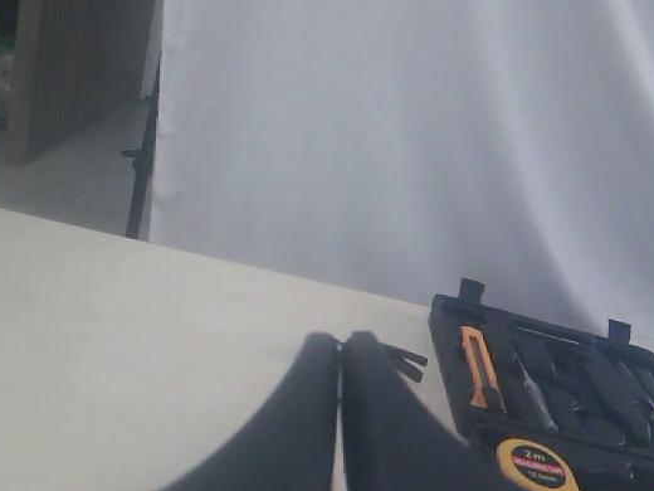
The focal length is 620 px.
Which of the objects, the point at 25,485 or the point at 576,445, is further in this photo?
the point at 576,445

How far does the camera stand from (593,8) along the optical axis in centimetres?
59.6

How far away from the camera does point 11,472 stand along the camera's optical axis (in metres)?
0.355

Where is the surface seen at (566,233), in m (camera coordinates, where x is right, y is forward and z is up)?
(0.267, 0.686, 0.013)

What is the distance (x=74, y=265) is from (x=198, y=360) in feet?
0.534

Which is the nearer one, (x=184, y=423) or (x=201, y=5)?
(x=184, y=423)

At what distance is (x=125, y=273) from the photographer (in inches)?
22.40

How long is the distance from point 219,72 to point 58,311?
0.302 meters

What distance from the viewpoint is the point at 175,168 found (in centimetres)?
71.4

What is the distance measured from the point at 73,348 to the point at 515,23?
1.636 ft

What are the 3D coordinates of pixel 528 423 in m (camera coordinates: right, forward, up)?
(0.143, 0.443, -0.126)

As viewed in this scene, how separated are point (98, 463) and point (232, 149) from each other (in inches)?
15.74

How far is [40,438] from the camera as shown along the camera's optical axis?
0.381 meters

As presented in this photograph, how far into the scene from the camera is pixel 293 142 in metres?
0.686

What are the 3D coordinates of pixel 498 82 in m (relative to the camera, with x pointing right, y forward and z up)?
(0.178, 0.633, 0.169)

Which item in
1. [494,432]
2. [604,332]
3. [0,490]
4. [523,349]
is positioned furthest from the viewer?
[604,332]

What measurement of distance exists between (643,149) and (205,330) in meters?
0.482

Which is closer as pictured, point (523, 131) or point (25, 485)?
point (25, 485)

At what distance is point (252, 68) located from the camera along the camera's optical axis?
0.652 metres

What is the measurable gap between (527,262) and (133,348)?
442 millimetres

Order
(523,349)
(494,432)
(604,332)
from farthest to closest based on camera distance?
(604,332) → (523,349) → (494,432)

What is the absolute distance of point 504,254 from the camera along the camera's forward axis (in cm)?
70.8

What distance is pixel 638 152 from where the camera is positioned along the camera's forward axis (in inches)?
25.44
